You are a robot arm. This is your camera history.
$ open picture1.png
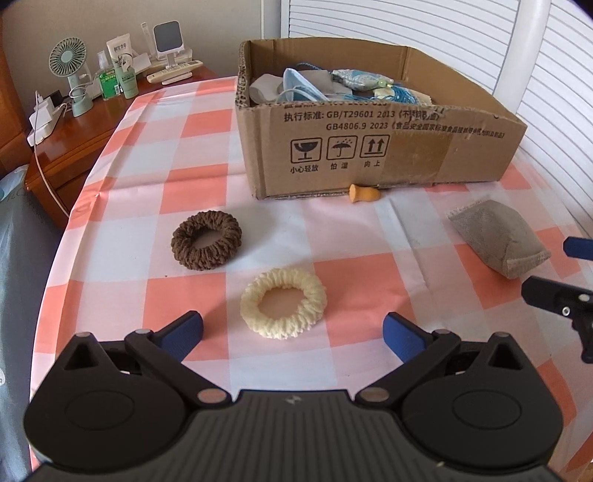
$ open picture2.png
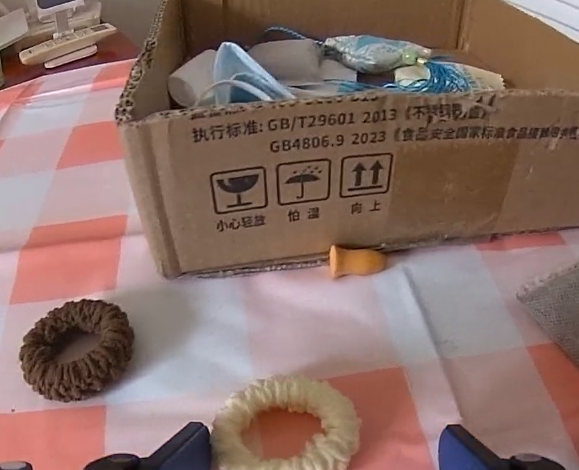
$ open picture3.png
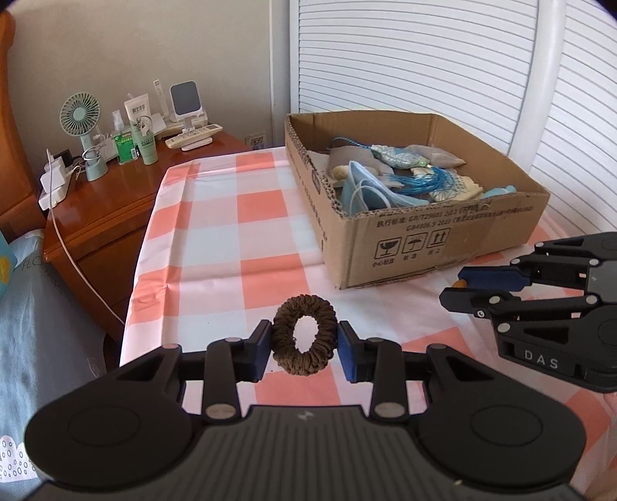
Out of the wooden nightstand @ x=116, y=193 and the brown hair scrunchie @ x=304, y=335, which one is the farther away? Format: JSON {"estimate": "wooden nightstand"}
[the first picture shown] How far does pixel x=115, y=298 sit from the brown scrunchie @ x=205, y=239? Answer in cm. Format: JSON {"estimate_cm": 7.5}
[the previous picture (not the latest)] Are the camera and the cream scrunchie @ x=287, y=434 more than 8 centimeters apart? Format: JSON {"estimate": true}
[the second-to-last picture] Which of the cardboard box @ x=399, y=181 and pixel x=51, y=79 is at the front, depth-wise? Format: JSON {"estimate": "cardboard box @ x=399, y=181"}
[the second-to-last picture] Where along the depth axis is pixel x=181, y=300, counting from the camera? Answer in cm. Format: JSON {"estimate_cm": 20.4}
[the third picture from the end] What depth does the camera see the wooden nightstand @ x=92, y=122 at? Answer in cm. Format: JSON {"estimate_cm": 42.3}
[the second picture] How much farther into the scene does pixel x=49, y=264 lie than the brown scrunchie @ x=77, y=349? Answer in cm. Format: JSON {"estimate_cm": 4.3}
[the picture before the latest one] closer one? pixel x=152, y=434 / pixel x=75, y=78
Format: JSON {"estimate": "pixel x=152, y=434"}
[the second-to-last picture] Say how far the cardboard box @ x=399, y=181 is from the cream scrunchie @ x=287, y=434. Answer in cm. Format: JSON {"estimate_cm": 10.6}
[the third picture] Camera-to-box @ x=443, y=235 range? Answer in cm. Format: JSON {"estimate_cm": 21.5}
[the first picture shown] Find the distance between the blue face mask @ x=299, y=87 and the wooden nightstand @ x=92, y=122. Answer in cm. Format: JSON {"estimate_cm": 50.3}
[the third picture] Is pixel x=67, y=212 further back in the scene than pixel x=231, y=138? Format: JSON {"estimate": false}
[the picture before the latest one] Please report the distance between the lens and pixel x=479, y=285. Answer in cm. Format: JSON {"estimate_cm": 20.8}
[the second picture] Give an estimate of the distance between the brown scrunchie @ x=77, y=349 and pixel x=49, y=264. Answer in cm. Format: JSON {"estimate_cm": 6.2}
